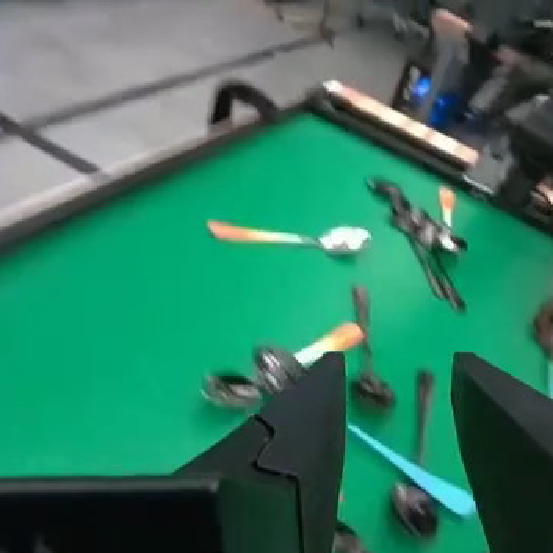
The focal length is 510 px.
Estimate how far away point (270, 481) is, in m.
0.06
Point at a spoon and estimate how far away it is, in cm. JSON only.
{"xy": [345, 240], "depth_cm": 56.4}
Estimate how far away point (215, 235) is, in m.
0.52
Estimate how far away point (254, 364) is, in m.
0.41
